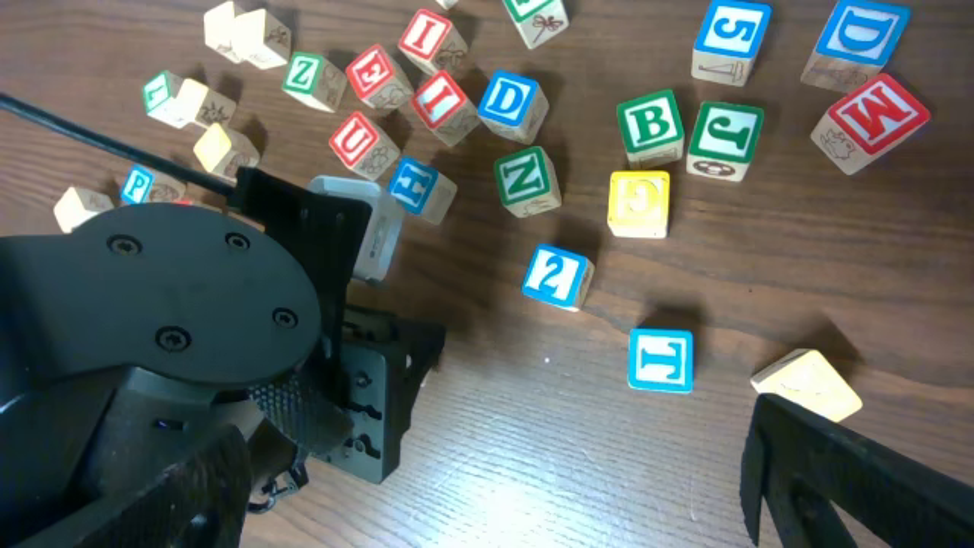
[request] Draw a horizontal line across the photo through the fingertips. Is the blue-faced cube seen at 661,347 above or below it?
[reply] Above
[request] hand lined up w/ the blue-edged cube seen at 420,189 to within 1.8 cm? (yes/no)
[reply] No
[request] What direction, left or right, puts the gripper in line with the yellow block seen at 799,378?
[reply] Right
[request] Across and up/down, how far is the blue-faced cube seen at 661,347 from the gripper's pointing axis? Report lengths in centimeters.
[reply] 9 cm right, 7 cm down
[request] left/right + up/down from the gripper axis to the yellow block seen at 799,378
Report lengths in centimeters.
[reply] 14 cm right, 7 cm down
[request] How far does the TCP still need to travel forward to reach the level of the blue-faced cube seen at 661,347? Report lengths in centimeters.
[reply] ~14 cm
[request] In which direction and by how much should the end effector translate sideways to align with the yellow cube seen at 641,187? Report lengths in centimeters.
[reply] 8 cm right
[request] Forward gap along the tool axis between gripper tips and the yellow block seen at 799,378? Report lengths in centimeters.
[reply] ~11 cm
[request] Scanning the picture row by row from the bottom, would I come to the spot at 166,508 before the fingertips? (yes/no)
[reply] Yes
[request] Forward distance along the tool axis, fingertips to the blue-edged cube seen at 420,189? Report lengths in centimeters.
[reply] ~23 cm
